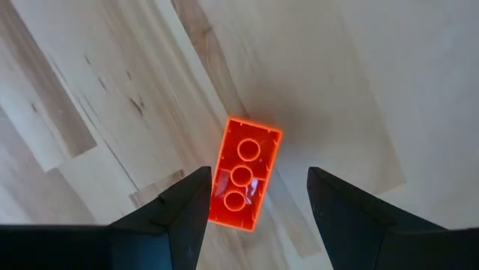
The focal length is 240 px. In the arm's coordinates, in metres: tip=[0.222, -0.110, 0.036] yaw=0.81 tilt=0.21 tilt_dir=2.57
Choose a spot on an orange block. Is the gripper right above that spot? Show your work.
Orange block: at (251, 139)
Going straight down, the gripper lands at: (261, 161)
Gap right in the image ≈ -0.005 m
Gap up in the image ≈ 0.014 m
Image right, in the arm's axes = (cos(yaw), sin(yaw)) = (cos(0.81), sin(0.81)) = (0.689, 0.724)
Image up, in the arm's axes = (-sin(yaw), cos(yaw)) = (-0.724, 0.689)
Move = gap right × image right + gap up × image up = -0.005 × (0.689, 0.724) + 0.014 × (-0.724, 0.689) = (-0.014, 0.006) m
New position = tip + move = (0.222, -0.110) + (-0.014, 0.006) = (0.208, -0.104) m
Length of the move = √((-0.014)² + 0.006²) = 0.015 m
Lined up (within 0.02 m)? 0.015 < 0.02, so yes
